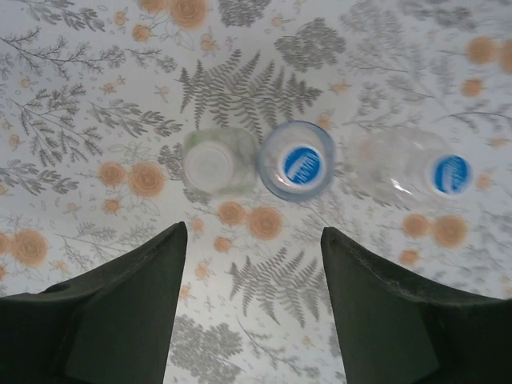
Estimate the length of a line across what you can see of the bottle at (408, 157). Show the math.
Physical size ≈ 9.4 cm
Opposite edges: (407, 127), (411, 208)
Size in the image = √((411 - 407)² + (208 - 127)²) = 81 px
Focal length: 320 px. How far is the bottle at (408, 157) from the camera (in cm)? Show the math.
Depth = focal length · physical size / size in the image = 320 · 9.4 / 81 = 37.1 cm
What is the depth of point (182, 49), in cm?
34.6
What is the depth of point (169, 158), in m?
0.364
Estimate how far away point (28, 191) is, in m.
0.374
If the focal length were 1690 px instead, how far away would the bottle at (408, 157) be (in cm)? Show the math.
Depth = focal length · physical size / size in the image = 1690 · 9.4 / 81 = 196.1 cm
